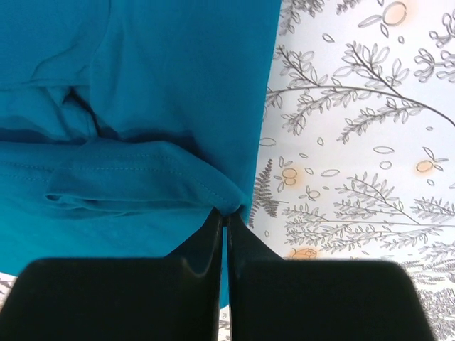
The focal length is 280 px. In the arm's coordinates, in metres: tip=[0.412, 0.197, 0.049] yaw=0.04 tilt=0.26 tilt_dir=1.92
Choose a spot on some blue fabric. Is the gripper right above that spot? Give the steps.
Blue fabric: at (119, 177)
Where the gripper would land: (230, 173)
Gap right in the picture ≈ -0.054 m
Gap up in the picture ≈ 0.019 m
Picture right, in the arm's axes = (cos(yaw), sin(yaw)) = (cos(0.04), sin(0.04)) = (0.999, 0.040)
Picture up, in the arm's axes = (-sin(yaw), cos(yaw)) = (-0.040, 0.999)
Move = gap right * picture right + gap up * picture up = -0.054 * (0.999, 0.040) + 0.019 * (-0.040, 0.999) = (-0.055, 0.017) m
Goal = tip + move = (0.412, 0.197) + (-0.055, 0.017) = (0.357, 0.214) m
Length of the move = sqrt((-0.055)^2 + 0.017^2) = 0.058 m
Lined up (within 0.02 m)? 0.058 >= 0.02, so no
